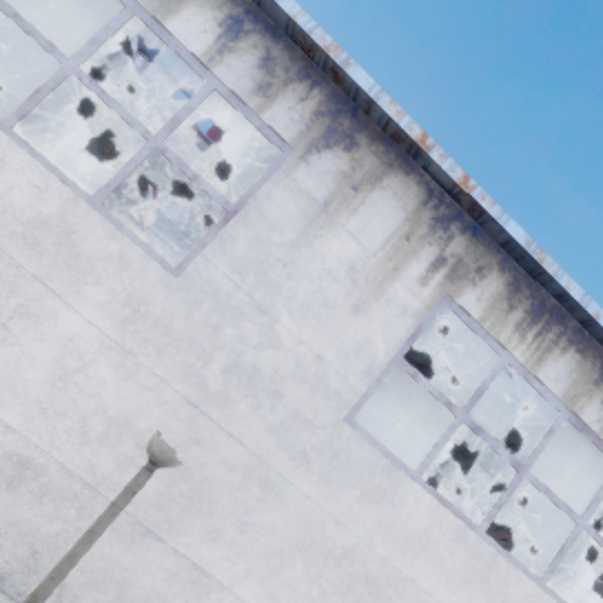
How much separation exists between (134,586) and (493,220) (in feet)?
19.4

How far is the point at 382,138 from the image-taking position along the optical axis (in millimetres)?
9205

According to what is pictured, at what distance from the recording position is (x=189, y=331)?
8208mm

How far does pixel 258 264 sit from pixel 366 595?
4020 millimetres

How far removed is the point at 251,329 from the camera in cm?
834

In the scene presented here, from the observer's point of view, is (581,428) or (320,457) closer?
(320,457)

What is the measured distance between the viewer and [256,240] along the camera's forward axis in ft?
28.2

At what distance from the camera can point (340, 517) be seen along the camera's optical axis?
796 cm

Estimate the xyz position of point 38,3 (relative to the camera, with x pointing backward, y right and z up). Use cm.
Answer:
(-1578, -472, 530)

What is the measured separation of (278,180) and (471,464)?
42.1ft

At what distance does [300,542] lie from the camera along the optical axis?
781 centimetres

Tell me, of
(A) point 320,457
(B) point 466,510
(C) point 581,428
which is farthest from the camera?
(B) point 466,510

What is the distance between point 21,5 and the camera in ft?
55.1

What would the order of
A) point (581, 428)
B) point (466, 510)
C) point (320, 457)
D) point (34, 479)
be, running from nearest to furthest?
1. point (34, 479)
2. point (320, 457)
3. point (581, 428)
4. point (466, 510)

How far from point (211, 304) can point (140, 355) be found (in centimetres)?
96

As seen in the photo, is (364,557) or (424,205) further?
(424,205)

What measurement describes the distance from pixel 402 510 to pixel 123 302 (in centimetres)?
389

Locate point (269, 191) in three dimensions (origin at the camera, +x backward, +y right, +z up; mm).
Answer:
(-8777, -297, 1163)

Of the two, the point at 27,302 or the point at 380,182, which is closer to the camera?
the point at 27,302

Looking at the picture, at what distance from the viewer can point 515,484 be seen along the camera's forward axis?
8.48 m

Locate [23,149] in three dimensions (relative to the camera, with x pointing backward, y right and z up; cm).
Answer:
(-839, -279, 143)

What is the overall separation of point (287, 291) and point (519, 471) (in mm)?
3644

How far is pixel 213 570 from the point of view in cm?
758
